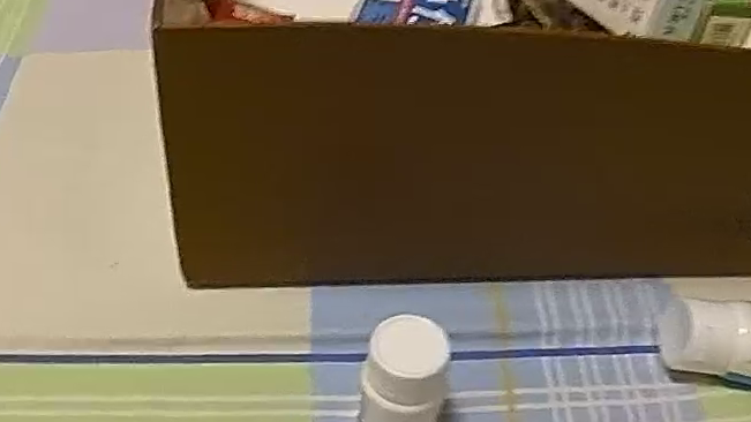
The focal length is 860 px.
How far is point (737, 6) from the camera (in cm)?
34.4
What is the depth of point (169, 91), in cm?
24.0
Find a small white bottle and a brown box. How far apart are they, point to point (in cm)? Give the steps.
Small white bottle: pixel (410, 353), depth ~ 25.9 cm
Brown box: pixel (327, 150), depth ~ 26.4 cm
Gap across the image ~ 6.8 cm
Depth gap = 26.4 - 25.9 = 0.5 cm
Straight-line distance = sqrt(gap across the image**2 + depth gap**2) = sqrt(6.8**2 + 0.5**2) = 6.8 cm
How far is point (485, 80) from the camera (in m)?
0.24
